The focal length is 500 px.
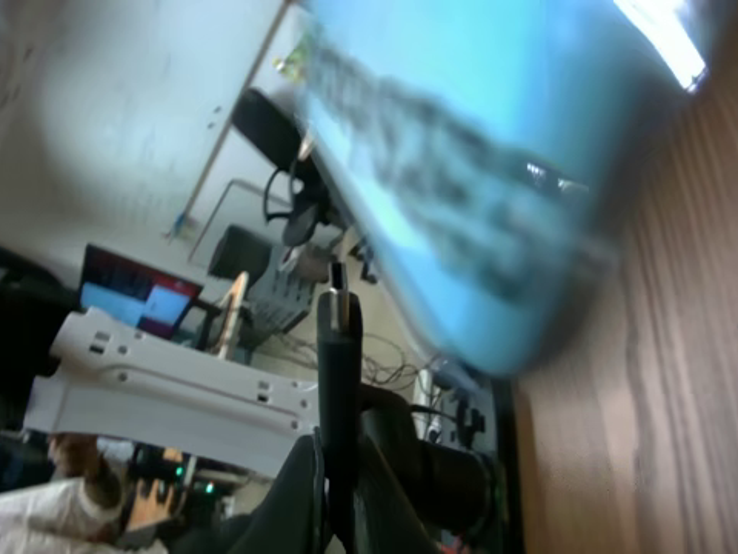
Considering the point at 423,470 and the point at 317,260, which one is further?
the point at 317,260

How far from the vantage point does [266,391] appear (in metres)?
0.334

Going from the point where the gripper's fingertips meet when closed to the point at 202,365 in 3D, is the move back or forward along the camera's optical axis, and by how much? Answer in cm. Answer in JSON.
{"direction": "forward", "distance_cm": 22.4}

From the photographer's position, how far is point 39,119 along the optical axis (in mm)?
2633

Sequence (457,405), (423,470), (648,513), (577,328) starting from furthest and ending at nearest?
(457,405) → (577,328) → (423,470) → (648,513)

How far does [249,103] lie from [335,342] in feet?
8.341

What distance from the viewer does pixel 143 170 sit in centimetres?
291.5

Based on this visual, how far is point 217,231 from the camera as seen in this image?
3267mm

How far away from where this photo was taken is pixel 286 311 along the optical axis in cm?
323.1

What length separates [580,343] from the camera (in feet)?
1.359

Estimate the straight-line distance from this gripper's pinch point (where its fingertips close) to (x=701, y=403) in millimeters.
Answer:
310

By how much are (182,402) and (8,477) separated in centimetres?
410.5

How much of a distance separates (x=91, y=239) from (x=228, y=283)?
1.031 metres

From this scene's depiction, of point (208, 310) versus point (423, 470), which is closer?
point (423, 470)

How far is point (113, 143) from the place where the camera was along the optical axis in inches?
109.07

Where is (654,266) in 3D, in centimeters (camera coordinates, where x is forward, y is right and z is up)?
(38.1, 21.1, 0.7)

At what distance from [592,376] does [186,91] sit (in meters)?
2.653

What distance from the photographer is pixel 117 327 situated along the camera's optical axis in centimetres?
30.2

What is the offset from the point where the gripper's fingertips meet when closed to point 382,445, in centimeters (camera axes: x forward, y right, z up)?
(27.2, 1.5, -8.9)

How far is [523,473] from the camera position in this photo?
0.416 meters

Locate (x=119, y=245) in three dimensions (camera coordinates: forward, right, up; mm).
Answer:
(3339, -1732, 218)

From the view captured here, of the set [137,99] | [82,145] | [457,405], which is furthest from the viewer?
[82,145]

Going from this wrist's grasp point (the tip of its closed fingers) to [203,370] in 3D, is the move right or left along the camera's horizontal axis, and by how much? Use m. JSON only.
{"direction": "left", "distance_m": 0.101}

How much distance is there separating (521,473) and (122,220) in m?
3.348

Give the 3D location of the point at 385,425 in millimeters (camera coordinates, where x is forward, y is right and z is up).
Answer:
(380, 11, -112)

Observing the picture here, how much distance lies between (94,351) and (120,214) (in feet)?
10.713

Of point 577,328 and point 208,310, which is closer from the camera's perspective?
point 577,328
